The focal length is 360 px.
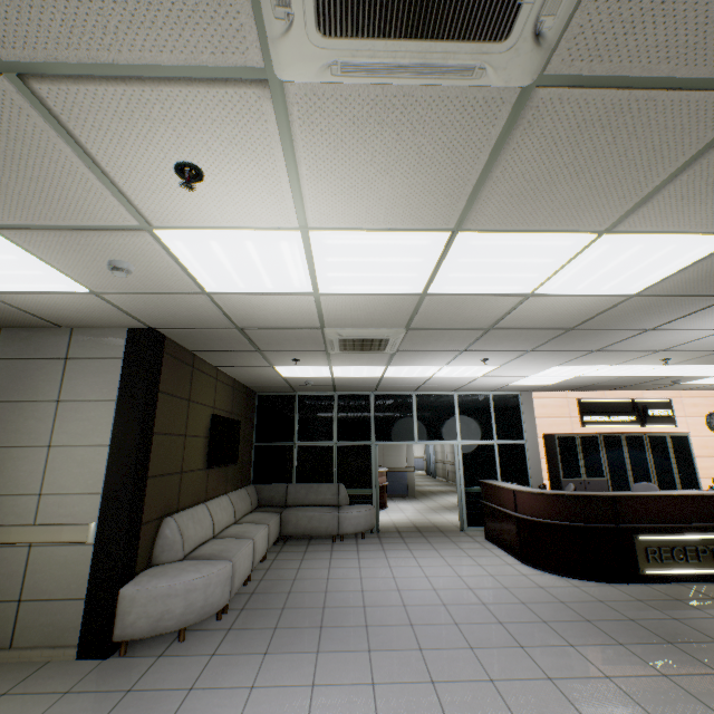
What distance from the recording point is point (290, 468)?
8648mm

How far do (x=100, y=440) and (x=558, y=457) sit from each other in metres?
8.82

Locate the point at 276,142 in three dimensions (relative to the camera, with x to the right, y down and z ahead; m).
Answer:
(-0.38, -1.00, 1.66)

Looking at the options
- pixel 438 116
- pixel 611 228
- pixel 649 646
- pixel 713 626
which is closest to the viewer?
pixel 438 116

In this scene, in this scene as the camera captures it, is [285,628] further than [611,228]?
Yes

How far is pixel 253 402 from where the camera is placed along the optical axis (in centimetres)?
881

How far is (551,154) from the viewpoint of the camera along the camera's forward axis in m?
1.74

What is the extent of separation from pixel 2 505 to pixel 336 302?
403 cm

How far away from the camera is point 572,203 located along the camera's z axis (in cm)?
210

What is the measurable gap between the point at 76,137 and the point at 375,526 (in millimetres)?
8534

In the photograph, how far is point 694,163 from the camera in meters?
1.80

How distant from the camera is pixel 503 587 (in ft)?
16.4

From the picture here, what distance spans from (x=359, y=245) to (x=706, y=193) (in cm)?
203

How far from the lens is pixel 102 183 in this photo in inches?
75.1

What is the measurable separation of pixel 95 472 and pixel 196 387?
1854 mm

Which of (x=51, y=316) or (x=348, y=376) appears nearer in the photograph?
(x=51, y=316)

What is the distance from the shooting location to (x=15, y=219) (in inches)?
86.4

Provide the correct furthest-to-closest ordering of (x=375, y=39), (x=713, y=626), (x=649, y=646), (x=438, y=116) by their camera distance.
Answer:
(x=713, y=626)
(x=649, y=646)
(x=438, y=116)
(x=375, y=39)

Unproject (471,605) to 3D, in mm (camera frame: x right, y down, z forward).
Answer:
(1424, 3091, 4445)

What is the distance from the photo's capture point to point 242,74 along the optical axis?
1.37m

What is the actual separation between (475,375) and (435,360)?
166 centimetres

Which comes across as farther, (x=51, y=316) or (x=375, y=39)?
(x=51, y=316)

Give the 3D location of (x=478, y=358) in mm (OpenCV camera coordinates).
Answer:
(1955, 27, 5766)
